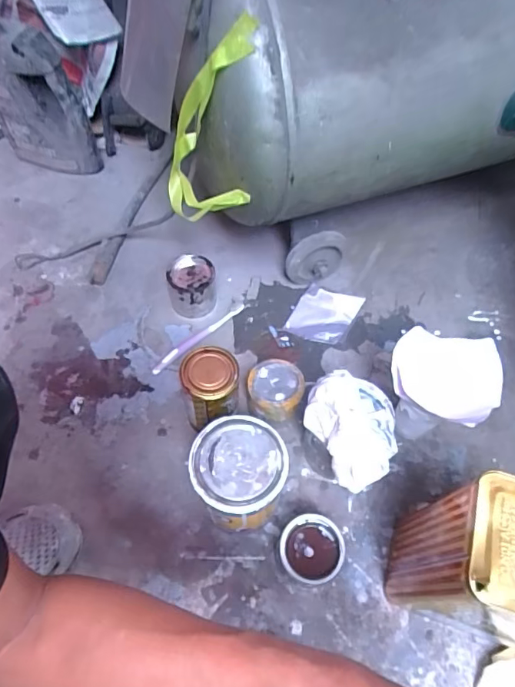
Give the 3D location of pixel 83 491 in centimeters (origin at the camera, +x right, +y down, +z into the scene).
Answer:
(-23.2, 19.7, 63.9)

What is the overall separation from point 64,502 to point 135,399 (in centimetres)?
16.7

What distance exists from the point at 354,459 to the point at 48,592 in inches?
13.04

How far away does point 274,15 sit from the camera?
46.4 centimetres

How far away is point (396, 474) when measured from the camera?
663 mm

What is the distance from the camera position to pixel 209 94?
507 millimetres

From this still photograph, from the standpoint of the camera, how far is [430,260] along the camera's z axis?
2.857ft

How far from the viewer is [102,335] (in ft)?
2.51

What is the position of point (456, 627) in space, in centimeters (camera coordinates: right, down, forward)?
(23.5, 33.6, 56.7)

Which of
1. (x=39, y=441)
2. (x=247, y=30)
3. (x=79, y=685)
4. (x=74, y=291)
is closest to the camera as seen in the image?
(x=79, y=685)

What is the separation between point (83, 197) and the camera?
3.104 ft

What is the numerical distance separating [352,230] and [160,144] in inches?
17.38

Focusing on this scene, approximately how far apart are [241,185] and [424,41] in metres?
0.24

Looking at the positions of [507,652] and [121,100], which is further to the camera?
[121,100]

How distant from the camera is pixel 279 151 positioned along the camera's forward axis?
0.52 meters

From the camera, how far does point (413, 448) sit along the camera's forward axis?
683 millimetres

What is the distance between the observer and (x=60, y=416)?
69.3 centimetres

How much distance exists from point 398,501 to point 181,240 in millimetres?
567

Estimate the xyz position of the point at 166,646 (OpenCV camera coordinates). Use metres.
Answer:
(-0.055, 0.182, 0.288)

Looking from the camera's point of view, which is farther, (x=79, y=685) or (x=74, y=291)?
(x=74, y=291)

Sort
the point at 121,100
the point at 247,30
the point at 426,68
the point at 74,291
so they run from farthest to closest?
the point at 121,100 → the point at 74,291 → the point at 426,68 → the point at 247,30

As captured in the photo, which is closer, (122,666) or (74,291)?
(122,666)

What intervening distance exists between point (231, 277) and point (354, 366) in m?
0.27
